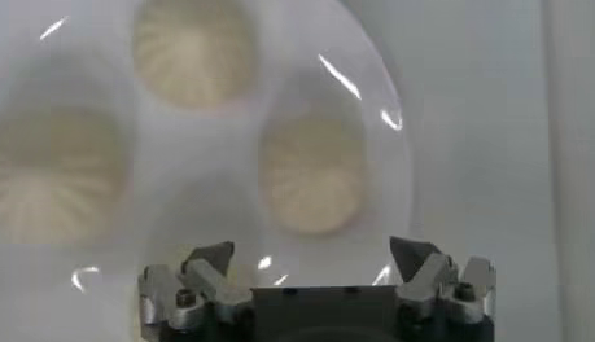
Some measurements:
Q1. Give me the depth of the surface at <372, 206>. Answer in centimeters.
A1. Around 32.7 centimeters.

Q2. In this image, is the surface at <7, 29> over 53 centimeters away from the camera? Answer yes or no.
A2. No.

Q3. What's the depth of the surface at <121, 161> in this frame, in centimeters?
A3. Around 27.9 centimeters.

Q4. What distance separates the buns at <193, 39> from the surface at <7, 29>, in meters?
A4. Around 0.108 meters.

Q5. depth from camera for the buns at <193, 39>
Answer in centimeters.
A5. Around 28.9 centimeters.

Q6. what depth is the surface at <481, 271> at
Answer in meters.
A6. Around 0.175 meters.

